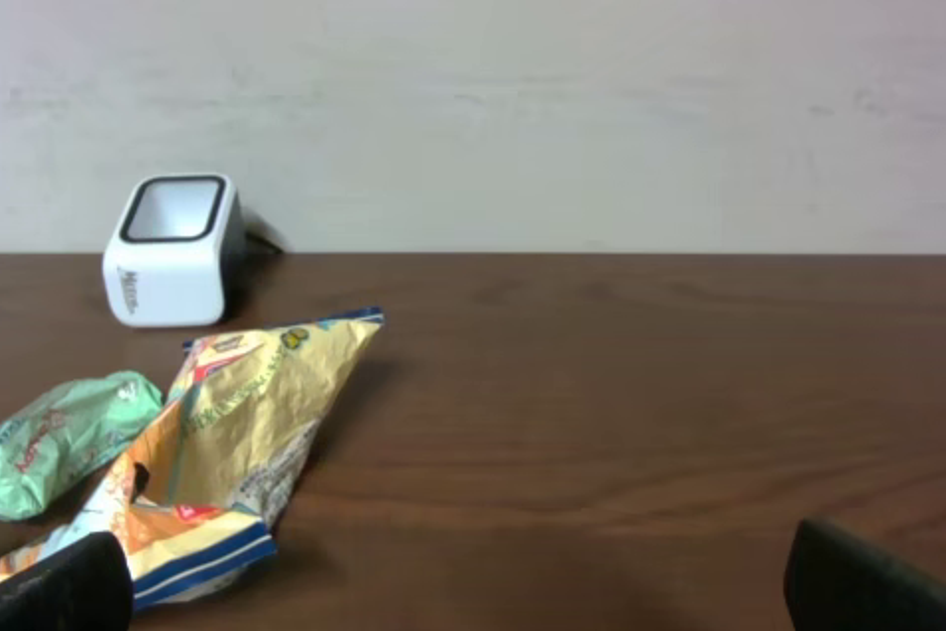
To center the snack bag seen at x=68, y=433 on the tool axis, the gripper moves 21 centimeters left and 11 centimeters down.
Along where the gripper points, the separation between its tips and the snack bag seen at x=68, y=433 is 22 centimeters.
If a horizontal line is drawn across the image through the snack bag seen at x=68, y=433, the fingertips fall below it.
